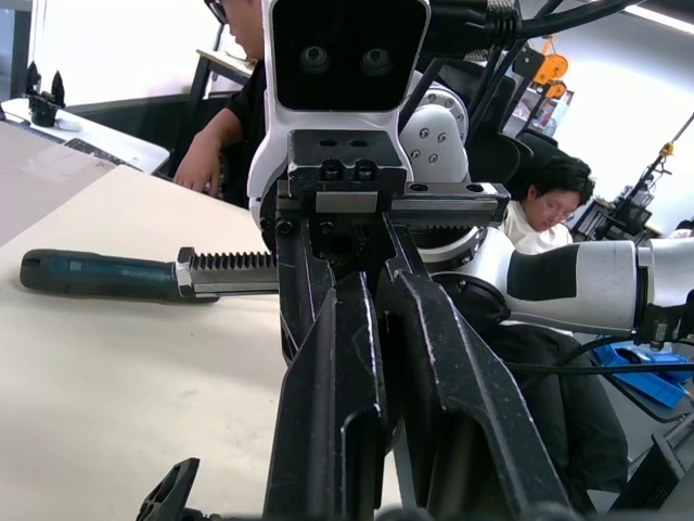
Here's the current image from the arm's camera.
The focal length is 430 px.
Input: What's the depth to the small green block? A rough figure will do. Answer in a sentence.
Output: I can't see the small green block here.
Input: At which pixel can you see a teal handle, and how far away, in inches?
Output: (99, 274), 14 in
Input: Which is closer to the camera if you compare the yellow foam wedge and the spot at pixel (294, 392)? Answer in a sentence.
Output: I don't see a yellow foam wedge.
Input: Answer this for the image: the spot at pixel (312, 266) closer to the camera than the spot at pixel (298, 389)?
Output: no
